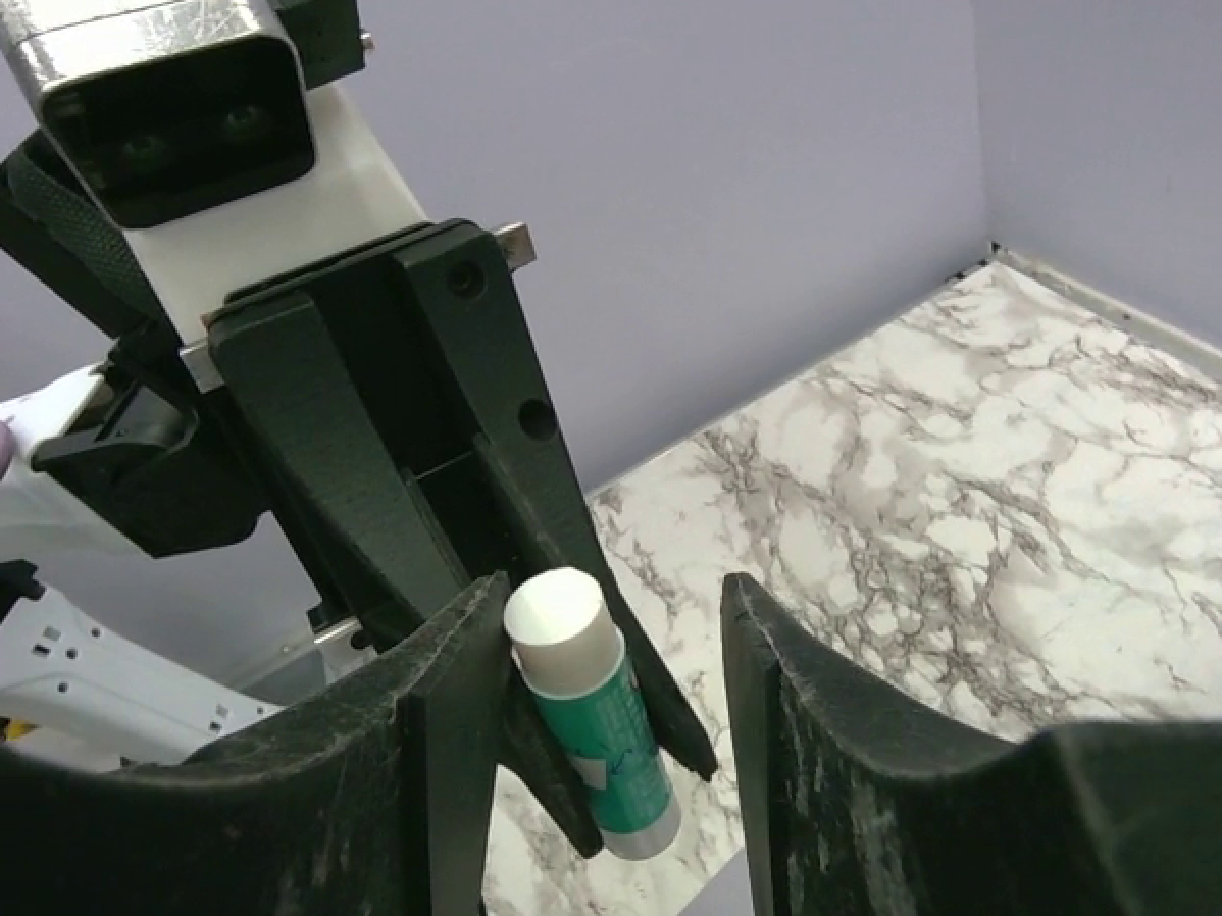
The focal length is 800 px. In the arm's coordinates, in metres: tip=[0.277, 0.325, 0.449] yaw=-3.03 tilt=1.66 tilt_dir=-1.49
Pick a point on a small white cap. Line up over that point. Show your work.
Small white cap: pixel (562, 631)
Where the gripper would land: (615, 590)
Gap right in the picture ~ -0.005 m
Gap up in the picture ~ -0.016 m
Picture right, in the arm's axes = (cos(yaw), sin(yaw)) = (cos(-3.03), sin(-3.03)) = (-0.994, -0.111)
Picture up, in the arm's axes = (-sin(yaw), cos(yaw)) = (0.111, -0.994)
Move = gap right * picture right + gap up * picture up = -0.005 * (-0.994, -0.111) + (-0.016) * (0.111, -0.994) = (0.003, 0.016) m
Goal = tip + move = (0.277, 0.325) + (0.003, 0.016) = (0.280, 0.341) m
Distance to move = sqrt(0.003**2 + 0.016**2) = 0.016 m
Lined up to begin with (within 0.02 m)? 0.016 < 0.02, so yes
